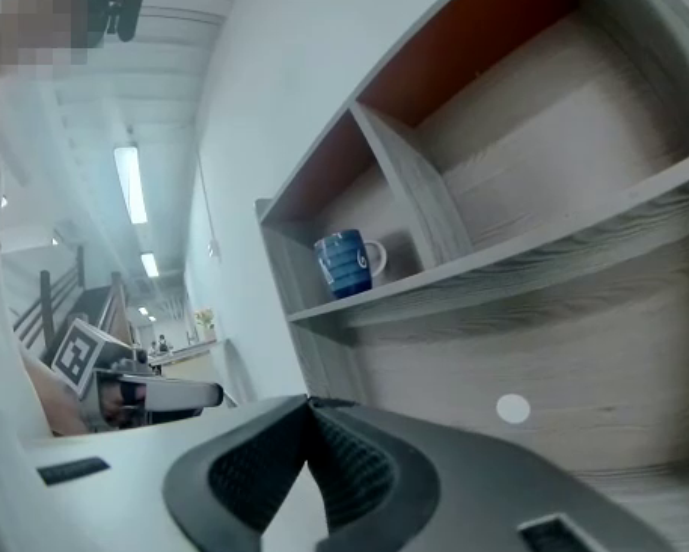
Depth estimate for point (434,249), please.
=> 21.5 centimetres.
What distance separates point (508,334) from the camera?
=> Point (508,334) sits about 27.9 centimetres away.
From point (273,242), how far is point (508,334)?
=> Close to 44.6 centimetres.
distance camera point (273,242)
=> Estimated at 46.6 centimetres.
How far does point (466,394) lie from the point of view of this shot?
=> The camera is 33.0 centimetres from point (466,394).
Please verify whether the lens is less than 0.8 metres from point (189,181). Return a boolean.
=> false
